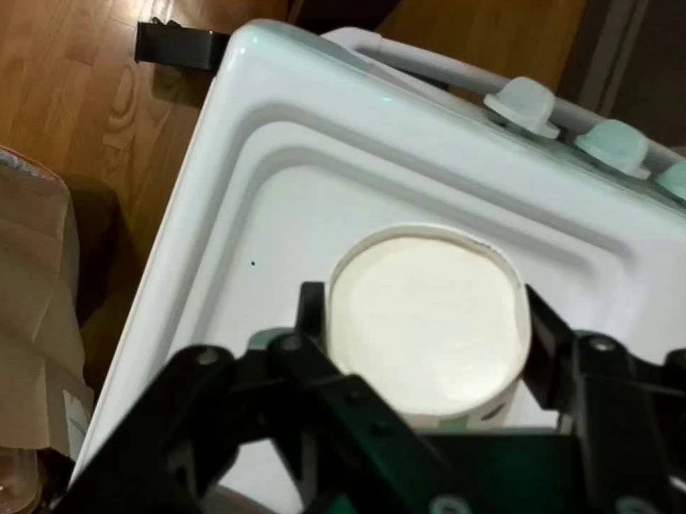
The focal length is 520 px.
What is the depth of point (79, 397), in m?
0.433
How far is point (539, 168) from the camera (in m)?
0.274
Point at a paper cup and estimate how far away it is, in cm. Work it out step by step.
Location: (426, 321)
Opposite edges: (347, 253), (515, 385)
Size in the image = √((515 − 347)² + (385 − 253)²) = 214 px
Real size ≈ 6.2 cm
Distance = focal length × real size / size in the image = 520 × 6.2 / 214 = 15.1 cm
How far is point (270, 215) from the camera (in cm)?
27.4
